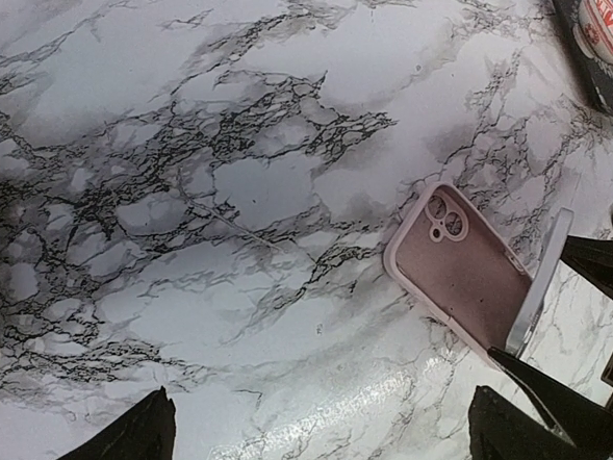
Q: Determine whether point (352,367) or point (137,296) is closer to the camera.
A: Point (137,296).
Q: I need to know if point (483,336) is closer than 500 mm to the camera.
A: Yes.
Q: Between point (199,402) and point (531,275), what's closest to the camera?
A: Point (199,402).
